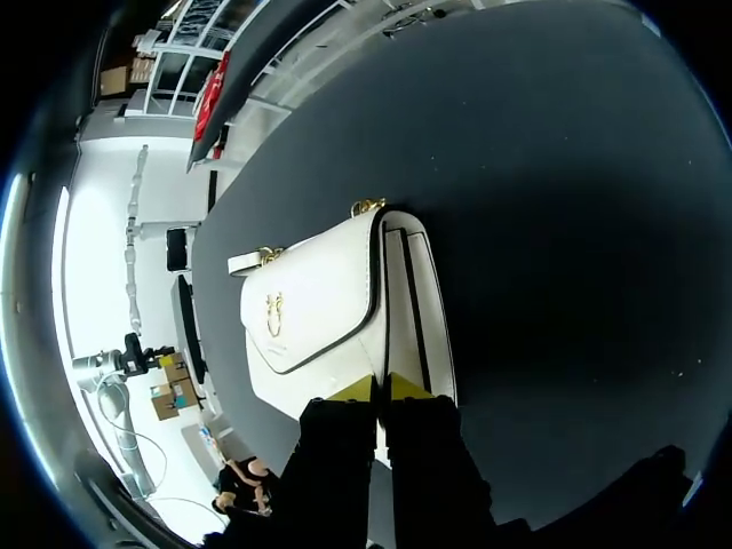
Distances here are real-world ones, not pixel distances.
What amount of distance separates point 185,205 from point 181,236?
1.656 metres

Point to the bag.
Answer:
(326, 325)

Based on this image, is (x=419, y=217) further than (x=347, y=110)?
No

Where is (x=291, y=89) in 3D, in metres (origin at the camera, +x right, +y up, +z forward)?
(-0.781, 1.714, 1.517)

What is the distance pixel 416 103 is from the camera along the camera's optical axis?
0.145m

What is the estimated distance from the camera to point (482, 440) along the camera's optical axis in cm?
13.8

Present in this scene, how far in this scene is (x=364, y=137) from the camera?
0.581ft

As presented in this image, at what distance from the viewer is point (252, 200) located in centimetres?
30.9

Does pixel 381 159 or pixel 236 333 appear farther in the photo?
pixel 236 333

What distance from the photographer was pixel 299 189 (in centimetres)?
23.3

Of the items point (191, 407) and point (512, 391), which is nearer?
point (512, 391)

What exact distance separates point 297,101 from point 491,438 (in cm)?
218.1

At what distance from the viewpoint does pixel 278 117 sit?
1.637 meters

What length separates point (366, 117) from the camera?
173mm

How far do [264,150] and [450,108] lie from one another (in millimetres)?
274

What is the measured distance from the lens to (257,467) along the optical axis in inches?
65.26

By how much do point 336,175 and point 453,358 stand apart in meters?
0.177

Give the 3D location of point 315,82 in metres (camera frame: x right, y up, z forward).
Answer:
(-0.496, 1.547, 1.336)
